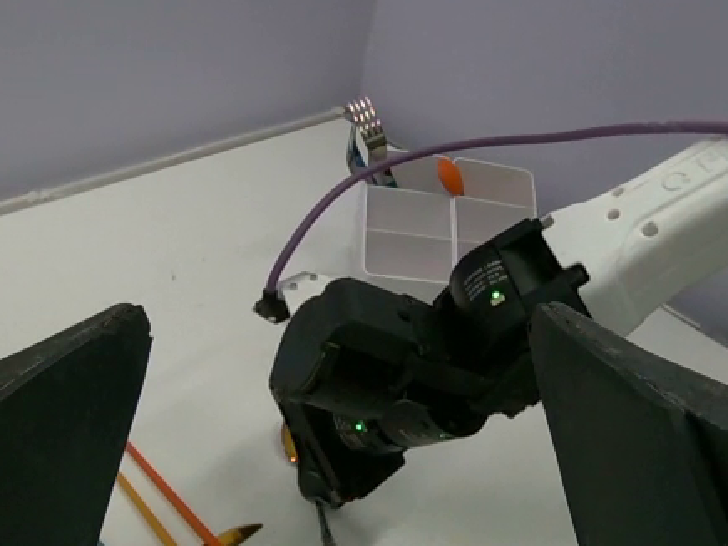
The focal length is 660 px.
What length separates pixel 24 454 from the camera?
10.0cm

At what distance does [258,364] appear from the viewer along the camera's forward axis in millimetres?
625

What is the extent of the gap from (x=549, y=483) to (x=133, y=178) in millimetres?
601

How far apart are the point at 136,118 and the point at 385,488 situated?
0.564m

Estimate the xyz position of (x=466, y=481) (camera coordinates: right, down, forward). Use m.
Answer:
(0.087, 0.177, 0.567)

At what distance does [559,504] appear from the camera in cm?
56.7

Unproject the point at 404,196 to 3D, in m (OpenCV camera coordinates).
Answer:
(0.043, -0.082, 0.699)

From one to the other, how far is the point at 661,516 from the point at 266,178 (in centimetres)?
83.2

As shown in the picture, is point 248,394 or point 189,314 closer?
point 248,394

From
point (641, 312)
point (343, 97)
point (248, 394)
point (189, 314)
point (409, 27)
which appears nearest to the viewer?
point (641, 312)

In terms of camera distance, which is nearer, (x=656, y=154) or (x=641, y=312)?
(x=641, y=312)

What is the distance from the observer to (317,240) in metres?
0.794

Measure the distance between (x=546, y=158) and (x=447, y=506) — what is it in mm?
546

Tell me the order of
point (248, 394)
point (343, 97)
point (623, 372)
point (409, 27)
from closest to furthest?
point (623, 372) < point (248, 394) < point (409, 27) < point (343, 97)

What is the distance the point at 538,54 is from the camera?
0.867 metres

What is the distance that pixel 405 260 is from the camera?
67.6 cm

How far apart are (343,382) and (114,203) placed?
1.766 ft

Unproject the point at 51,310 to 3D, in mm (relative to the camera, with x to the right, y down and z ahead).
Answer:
(-300, 36, 627)

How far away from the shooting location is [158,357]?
0.607 meters

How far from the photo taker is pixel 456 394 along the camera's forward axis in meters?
0.359

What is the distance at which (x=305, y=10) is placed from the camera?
929mm

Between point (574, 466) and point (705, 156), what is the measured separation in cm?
26.7
